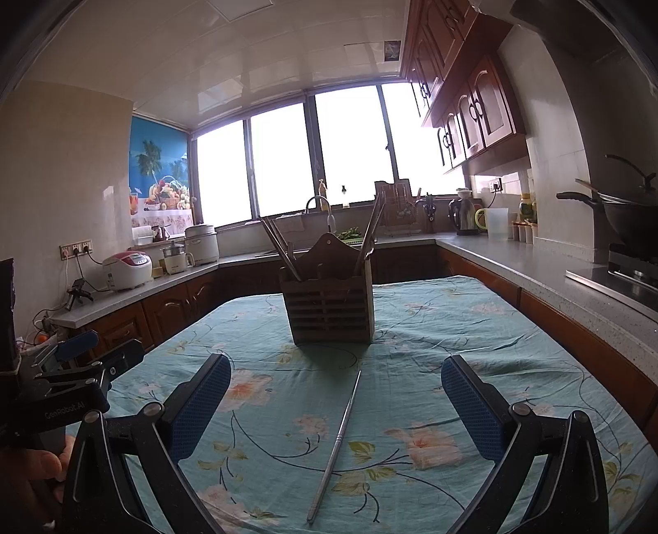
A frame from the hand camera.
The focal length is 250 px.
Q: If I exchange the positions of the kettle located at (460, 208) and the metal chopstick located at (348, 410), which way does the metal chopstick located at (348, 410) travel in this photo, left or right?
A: right
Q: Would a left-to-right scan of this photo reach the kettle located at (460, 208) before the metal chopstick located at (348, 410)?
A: no
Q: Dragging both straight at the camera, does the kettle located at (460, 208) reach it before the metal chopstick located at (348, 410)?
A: no
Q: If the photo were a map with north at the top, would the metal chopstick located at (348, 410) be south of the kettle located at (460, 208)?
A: yes
